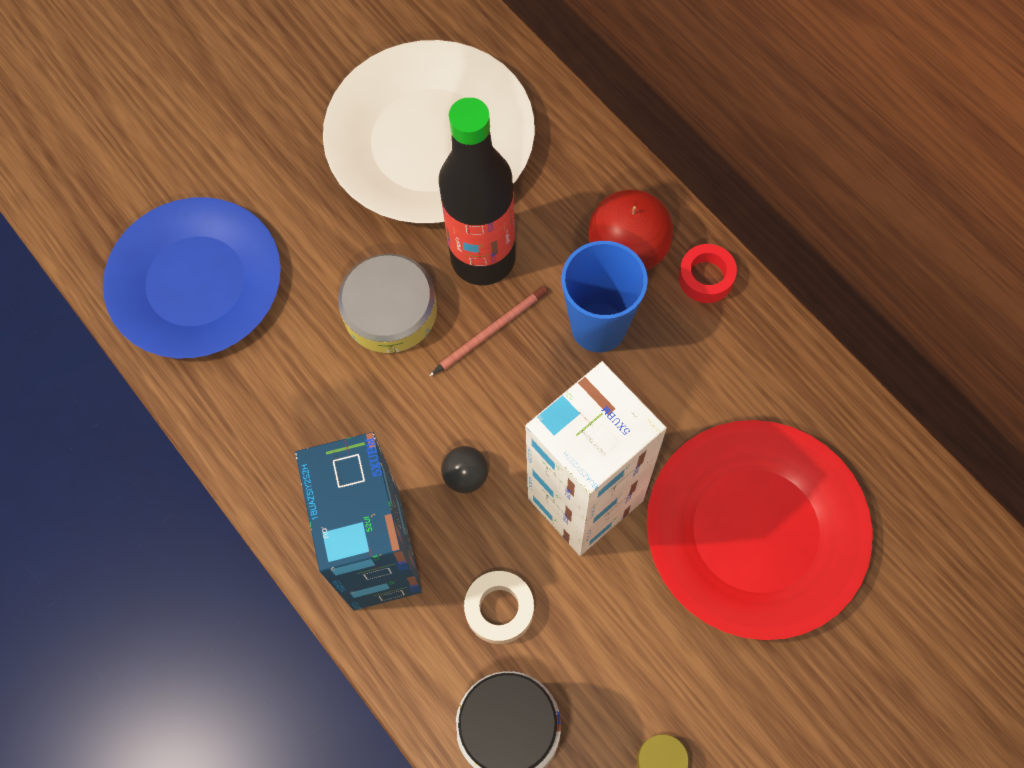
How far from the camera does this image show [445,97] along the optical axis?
45.00 inches

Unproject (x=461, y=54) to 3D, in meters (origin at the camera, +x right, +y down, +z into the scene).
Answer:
(-0.049, -0.317, 1.142)

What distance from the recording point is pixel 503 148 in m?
1.115

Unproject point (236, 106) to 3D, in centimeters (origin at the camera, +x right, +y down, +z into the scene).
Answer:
(-26.7, -26.9, 114.9)

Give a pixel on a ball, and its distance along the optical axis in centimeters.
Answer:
[464, 469], 97.7 centimeters

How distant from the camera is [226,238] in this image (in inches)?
43.03

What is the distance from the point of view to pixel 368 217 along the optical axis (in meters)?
1.104

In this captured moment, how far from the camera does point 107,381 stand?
1.779m

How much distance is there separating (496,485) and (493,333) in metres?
0.139

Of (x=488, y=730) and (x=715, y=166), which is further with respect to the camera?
(x=715, y=166)

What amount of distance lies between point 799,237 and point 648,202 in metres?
0.348

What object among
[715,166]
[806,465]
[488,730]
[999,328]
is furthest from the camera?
[715,166]

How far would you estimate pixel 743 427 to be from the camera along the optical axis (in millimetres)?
1009

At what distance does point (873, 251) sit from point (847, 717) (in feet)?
1.608

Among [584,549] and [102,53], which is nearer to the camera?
[584,549]

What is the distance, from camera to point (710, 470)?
1004mm

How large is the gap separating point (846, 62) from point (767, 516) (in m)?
0.406

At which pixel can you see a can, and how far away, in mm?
(388, 303), 1035 mm

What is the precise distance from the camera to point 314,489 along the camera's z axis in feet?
2.772
